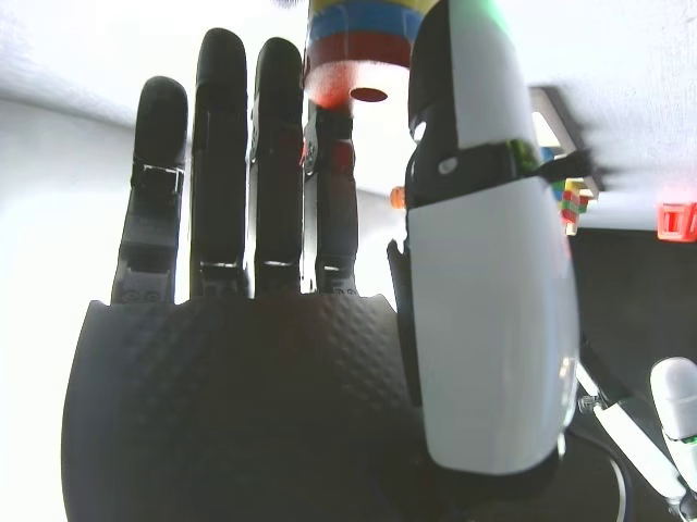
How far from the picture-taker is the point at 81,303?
29.6 centimetres
